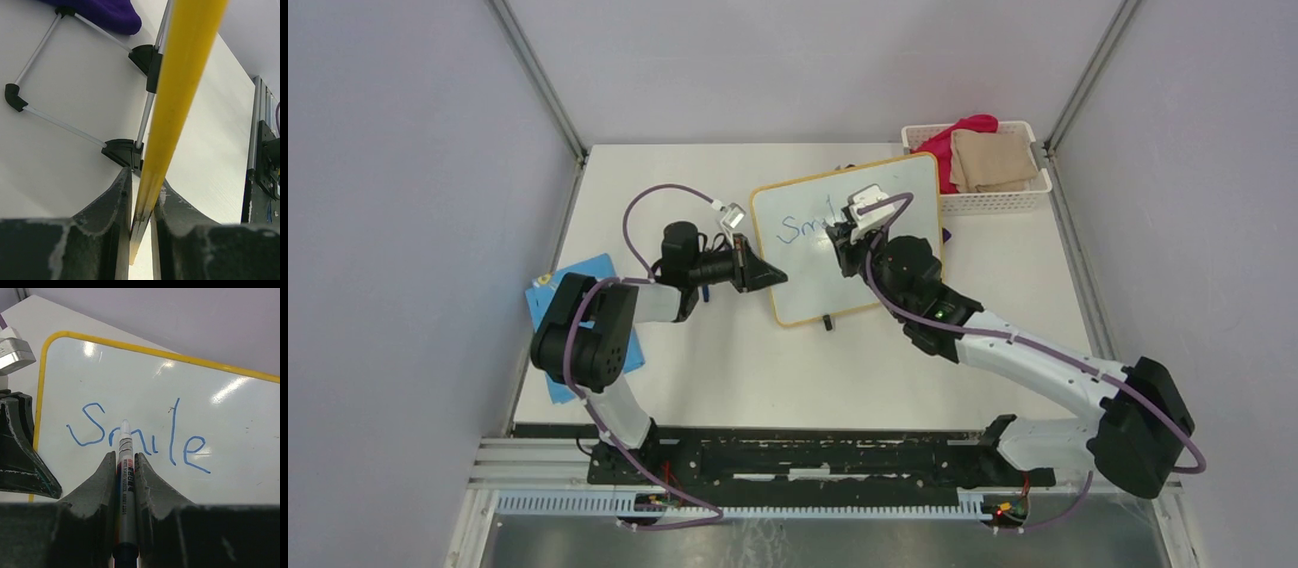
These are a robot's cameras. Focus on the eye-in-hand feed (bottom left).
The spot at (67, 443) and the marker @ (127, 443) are 5.1 in apart.
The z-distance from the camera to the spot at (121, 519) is 3.7 in.
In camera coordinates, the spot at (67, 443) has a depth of 10.5 in.
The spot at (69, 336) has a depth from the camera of 9.3 in.
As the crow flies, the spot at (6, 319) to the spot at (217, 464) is 26.5 in.
